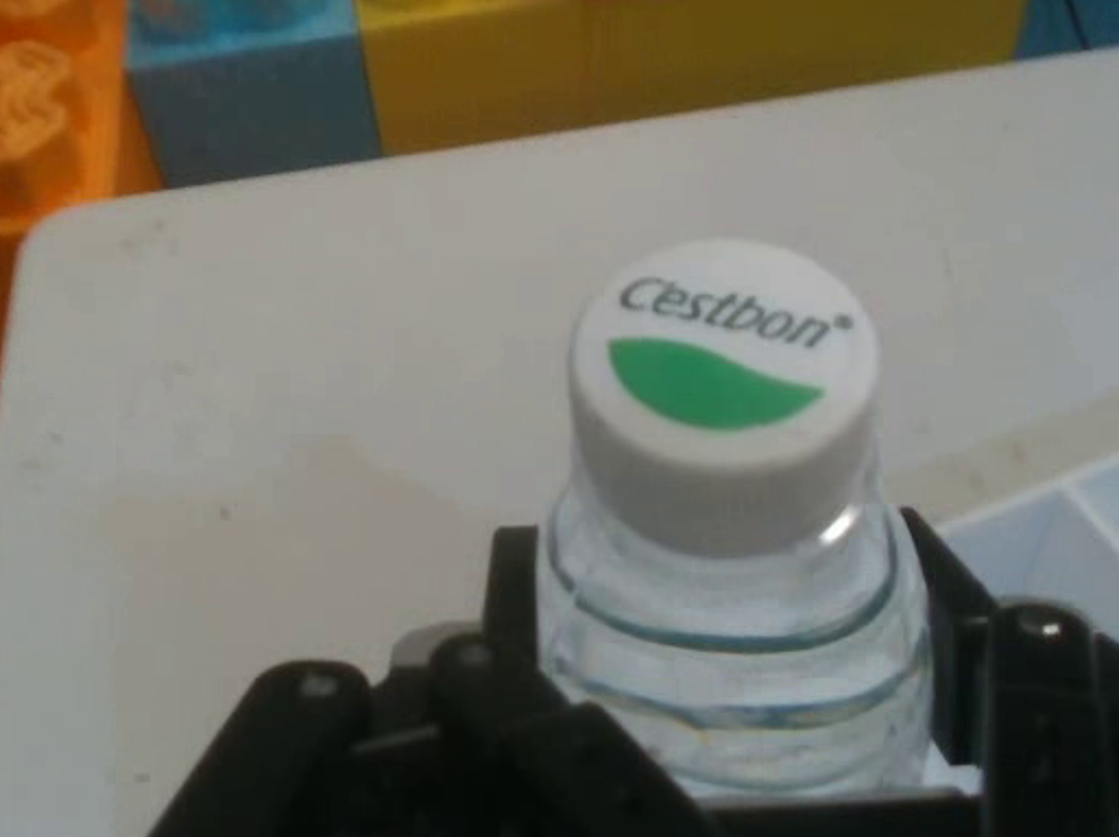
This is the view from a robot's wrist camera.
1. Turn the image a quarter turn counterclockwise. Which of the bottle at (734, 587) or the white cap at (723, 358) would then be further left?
the white cap
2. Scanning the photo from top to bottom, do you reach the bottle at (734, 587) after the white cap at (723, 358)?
yes
